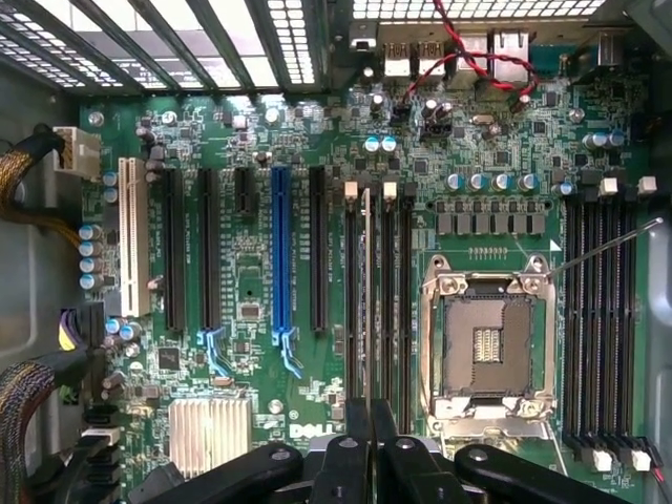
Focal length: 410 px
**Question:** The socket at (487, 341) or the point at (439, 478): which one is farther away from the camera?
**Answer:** The socket at (487, 341), it's more distant.

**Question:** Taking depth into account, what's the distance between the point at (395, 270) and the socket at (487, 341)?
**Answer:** Approximately 6.7 cm.

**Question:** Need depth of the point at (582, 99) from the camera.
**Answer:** Around 23.0 cm.

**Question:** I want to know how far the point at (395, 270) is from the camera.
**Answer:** 23.3 cm from the camera.

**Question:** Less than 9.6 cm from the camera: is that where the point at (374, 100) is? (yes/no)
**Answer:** No.

